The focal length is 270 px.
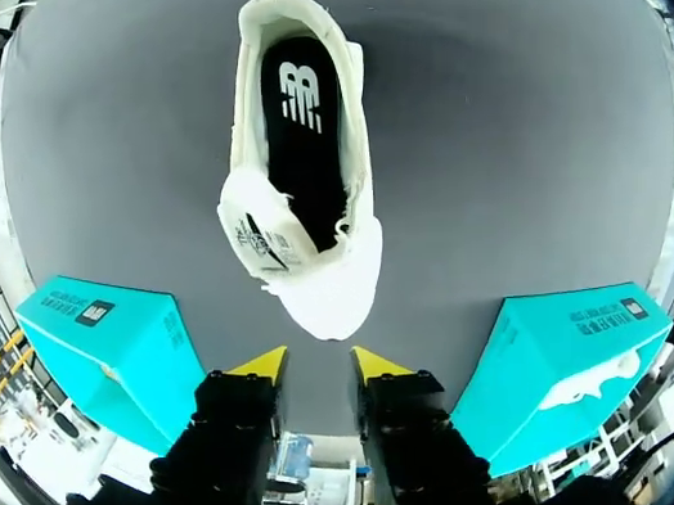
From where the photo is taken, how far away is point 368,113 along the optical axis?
0.216 metres

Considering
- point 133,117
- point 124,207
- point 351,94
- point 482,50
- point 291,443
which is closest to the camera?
point 351,94

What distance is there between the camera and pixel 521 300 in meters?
0.285

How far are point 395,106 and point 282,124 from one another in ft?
0.332

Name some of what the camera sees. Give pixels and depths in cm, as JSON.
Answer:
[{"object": "shoe", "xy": [302, 207], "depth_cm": 22.1}, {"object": "black insole", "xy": [300, 124], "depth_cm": 19.0}]

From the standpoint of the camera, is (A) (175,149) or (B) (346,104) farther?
(A) (175,149)

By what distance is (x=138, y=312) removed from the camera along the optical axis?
26.9cm

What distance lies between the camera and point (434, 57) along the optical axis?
188mm

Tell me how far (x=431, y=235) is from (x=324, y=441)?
228.6cm

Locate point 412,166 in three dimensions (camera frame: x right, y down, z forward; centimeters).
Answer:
(7.0, -7.8, 23.4)

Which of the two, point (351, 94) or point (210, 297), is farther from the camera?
point (210, 297)

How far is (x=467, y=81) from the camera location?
19.5cm

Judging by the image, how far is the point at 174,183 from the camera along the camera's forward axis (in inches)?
9.79

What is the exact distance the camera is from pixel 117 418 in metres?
0.355

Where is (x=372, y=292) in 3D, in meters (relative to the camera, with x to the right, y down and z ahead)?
(0.032, 0.036, 0.240)

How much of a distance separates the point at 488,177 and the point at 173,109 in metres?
0.327

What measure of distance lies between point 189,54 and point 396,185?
250 millimetres

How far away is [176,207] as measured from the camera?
0.855 feet
